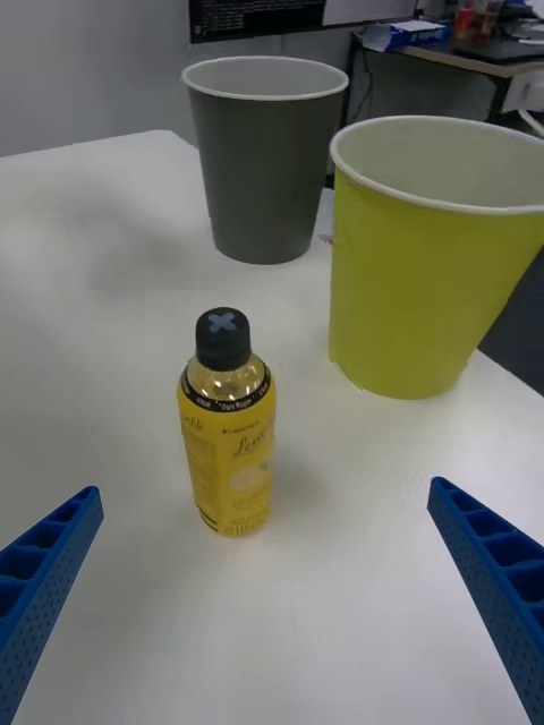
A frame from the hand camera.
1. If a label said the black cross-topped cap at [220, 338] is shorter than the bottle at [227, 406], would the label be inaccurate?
no
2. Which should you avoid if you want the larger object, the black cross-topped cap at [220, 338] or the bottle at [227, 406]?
the black cross-topped cap
